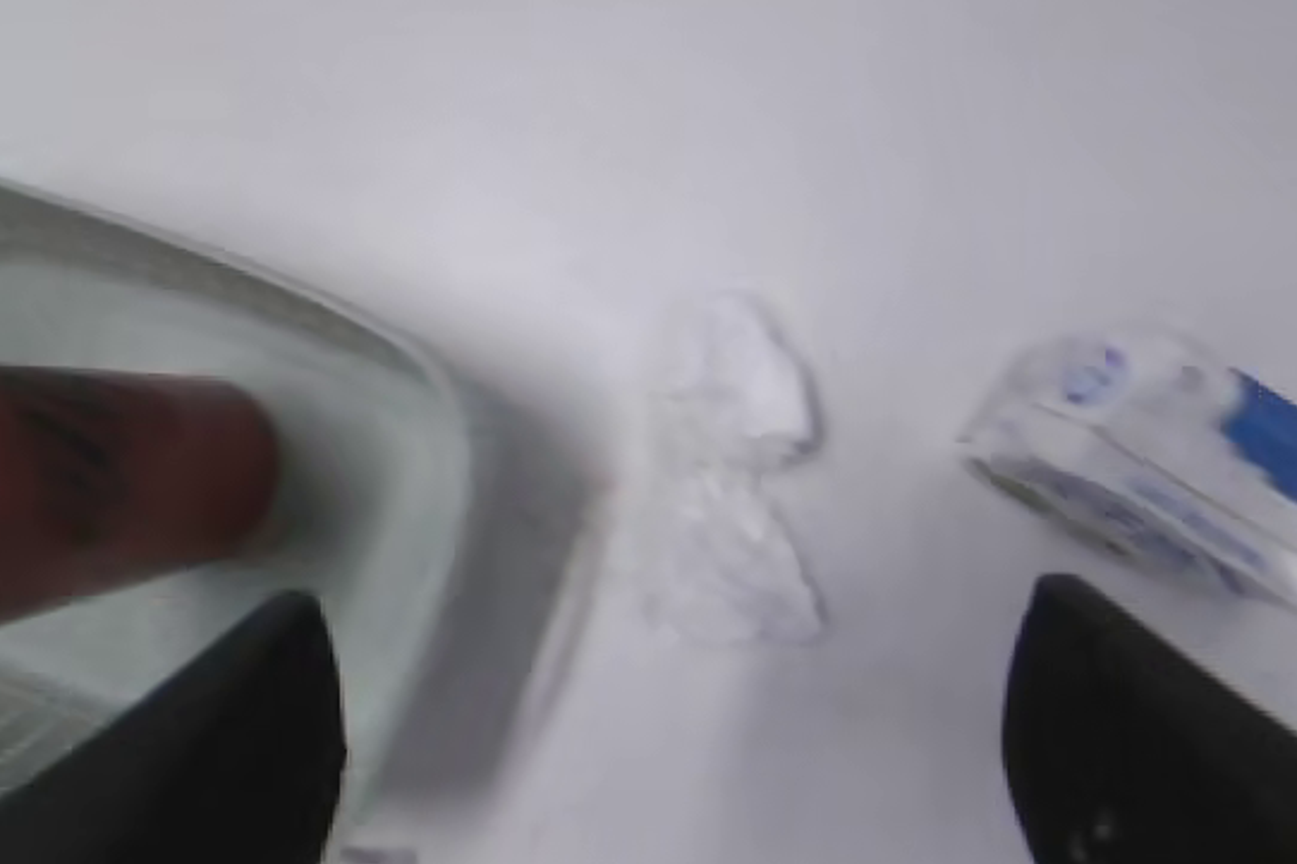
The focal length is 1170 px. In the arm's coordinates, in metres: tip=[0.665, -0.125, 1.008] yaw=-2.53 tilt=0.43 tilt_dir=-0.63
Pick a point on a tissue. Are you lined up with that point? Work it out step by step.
Tissue: at (728, 482)
Spot straight below the gripper: (774, 511)
Gap right in the picture: about -0.012 m
Gap up in the picture: about 0.009 m
Picture right, in the arm's axes = (cos(yaw), sin(yaw)) = (cos(-2.53), sin(-2.53)) = (-0.819, -0.574)
Picture up, in the arm's axes = (-sin(yaw), cos(yaw)) = (0.574, -0.819)
Move = gap right * picture right + gap up * picture up = -0.012 * (-0.819, -0.574) + 0.009 * (0.574, -0.819) = (0.015, 0.000) m
New position = tip + move = (0.665, -0.125) + (0.015, 0.000) = (0.680, -0.125) m
Length of the move = sqrt(0.015^2 + 0.000^2) = 0.015 m
Lined up (within 0.02 m)? 0.015 < 0.02, so yes
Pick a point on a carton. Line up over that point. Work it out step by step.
Carton: at (1188, 470)
Spot straight below the gripper: (774, 511)
Gap right in the picture: about 0.086 m
Gap up in the picture: about 0.017 m
Picture right, in the arm's axes = (cos(yaw), sin(yaw)) = (cos(-2.53), sin(-2.53)) = (-0.819, -0.574)
Picture up, in the arm's axes = (-sin(yaw), cos(yaw)) = (0.574, -0.819)
Move = gap right * picture right + gap up * picture up = 0.086 * (-0.819, -0.574) + 0.017 * (0.574, -0.819) = (-0.061, -0.063) m
New position = tip + move = (0.665, -0.125) + (-0.061, -0.063) = (0.604, -0.188) m
Length of the move = sqrt((-0.061)^2 + (-0.063)^2) = 0.088 m
Lined up before the move (within 0.02 m)? 0.088 >= 0.02, so no
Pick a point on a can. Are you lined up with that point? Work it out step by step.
Can: at (87, 496)
Spot straight below the gripper: (774, 511)
Gap right in the picture: about -0.137 m
Gap up in the picture: about 0.010 m
Picture right, in the arm's axes = (cos(yaw), sin(yaw)) = (cos(-2.53), sin(-2.53)) = (-0.819, -0.574)
Picture up, in the arm's axes = (-sin(yaw), cos(yaw)) = (0.574, -0.819)
Move = gap right * picture right + gap up * picture up = -0.137 * (-0.819, -0.574) + 0.010 * (0.574, -0.819) = (0.118, 0.070) m
New position = tip + move = (0.665, -0.125) + (0.118, 0.070) = (0.783, -0.055) m
Length of the move = sqrt(0.118^2 + 0.070^2) = 0.137 m
Lined up (within 0.02 m)? 0.137 >= 0.02, so no
